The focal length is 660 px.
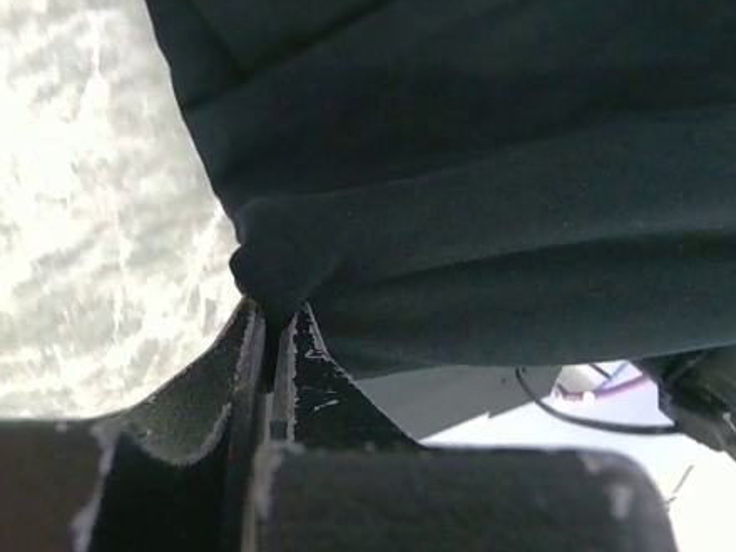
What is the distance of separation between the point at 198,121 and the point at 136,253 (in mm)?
72

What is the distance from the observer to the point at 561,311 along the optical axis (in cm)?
18.3

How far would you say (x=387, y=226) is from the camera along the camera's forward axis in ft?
0.495

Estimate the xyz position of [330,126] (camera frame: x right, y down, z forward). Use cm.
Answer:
(-1.5, -5.8, 25.2)

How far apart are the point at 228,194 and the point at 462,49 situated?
0.376 ft

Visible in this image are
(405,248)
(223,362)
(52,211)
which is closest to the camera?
(223,362)

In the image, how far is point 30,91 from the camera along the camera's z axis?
0.218 meters

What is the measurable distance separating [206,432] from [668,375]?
0.453m

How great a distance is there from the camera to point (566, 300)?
0.183 meters

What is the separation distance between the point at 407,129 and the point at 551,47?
0.251ft

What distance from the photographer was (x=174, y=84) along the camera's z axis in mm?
241

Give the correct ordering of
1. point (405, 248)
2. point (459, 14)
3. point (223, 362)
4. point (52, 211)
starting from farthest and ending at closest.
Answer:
1. point (459, 14)
2. point (52, 211)
3. point (405, 248)
4. point (223, 362)

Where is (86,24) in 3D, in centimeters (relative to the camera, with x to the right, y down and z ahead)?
(-9.8, -8.8, 21.5)

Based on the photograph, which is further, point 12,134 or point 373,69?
point 373,69

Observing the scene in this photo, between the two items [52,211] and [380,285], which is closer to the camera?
[380,285]

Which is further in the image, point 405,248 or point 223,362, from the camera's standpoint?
point 405,248

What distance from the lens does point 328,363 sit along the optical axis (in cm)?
10.4

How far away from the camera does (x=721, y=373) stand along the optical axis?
44.0 cm

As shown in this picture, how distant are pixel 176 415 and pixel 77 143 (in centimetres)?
19.2

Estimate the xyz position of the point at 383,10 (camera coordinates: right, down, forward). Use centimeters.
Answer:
(0.6, -10.7, 26.0)

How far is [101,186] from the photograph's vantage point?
25.3 cm

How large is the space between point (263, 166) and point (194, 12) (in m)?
0.061

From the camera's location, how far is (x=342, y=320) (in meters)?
0.158
